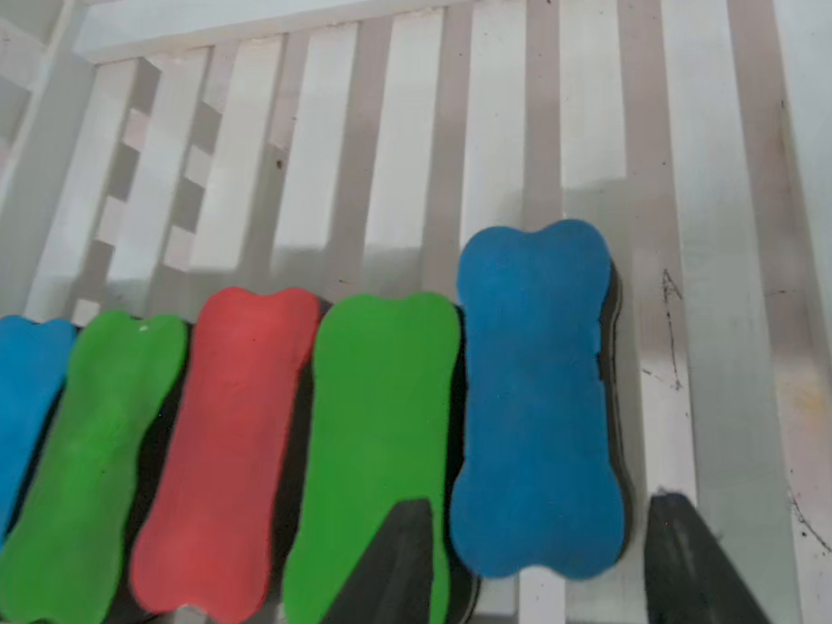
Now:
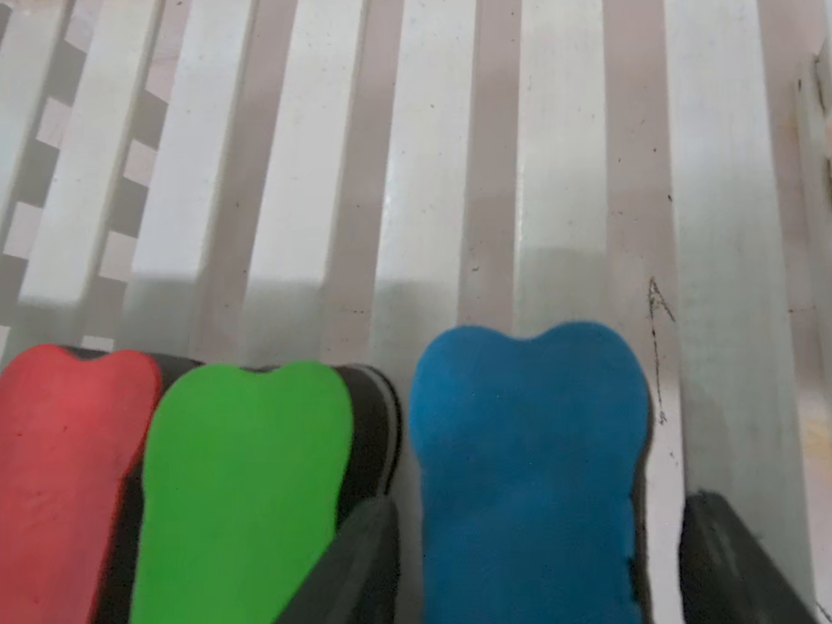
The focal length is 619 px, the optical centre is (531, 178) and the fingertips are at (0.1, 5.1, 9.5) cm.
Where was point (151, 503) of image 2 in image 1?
[318, 388]
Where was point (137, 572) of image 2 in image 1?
[311, 432]
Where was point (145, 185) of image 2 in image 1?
[280, 185]
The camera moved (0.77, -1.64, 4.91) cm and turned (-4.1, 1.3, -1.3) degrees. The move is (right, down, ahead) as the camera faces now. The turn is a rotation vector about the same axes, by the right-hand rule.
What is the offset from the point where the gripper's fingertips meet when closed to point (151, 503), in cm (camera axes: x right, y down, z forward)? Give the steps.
Same point in image 1: (318, 388)
Lens distortion: small
Corrected for the turn = (318, 388) rotated by (4.1, -1.3, 1.3) degrees = (303, 336)
Shift in y = 336 - 503 = -167 px
Pixels from centre = 336 - 178 = 158 px
Depth = (focal length · move down - pixels from centre · move ahead) / shift = (619 · (-1.64) - 158 · 4.91) / (-167) = (-1015.16 - 775.78) / (-167) = -1790.94 / (-167) = 10.7 cm
Right of the camera ≈ -6.5 cm
Down from the camera ≈ 5.3 cm
From the fingertips = (right, down, depth) - fingertips = (-6.5, 5.3, 10.7) - (0.1, 5.1, 9.5) = (-6.6, 0.2, 1.2) cm
If I closed now, would that point be between the fingertips? no
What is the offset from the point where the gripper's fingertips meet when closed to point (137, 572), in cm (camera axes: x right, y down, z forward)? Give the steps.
Same point in image 1: (311, 432)
Lens distortion: small
Corrected for the turn = (311, 432) rotated by (4.1, -1.3, 1.3) degrees = (296, 378)
Shift in y = 378 - 572 = -194 px
Pixels from centre = 378 - 178 = 200 px
Depth = (focal length · move down - pixels from centre · move ahead) / shift = (619 · (-1.64) - 200 · 4.91) / (-194) = (-1015.16 - 982) / (-194) = -1997.16 / (-194) = 10.3 cm
Right of the camera ≈ -6.6 cm
Down from the camera ≈ 6.1 cm
From the fingertips = (right, down, depth) - fingertips = (-6.6, 6.1, 10.3) - (0.1, 5.1, 9.5) = (-6.7, 1.0, 0.8) cm
If I closed now, would that point be between the fingertips? no
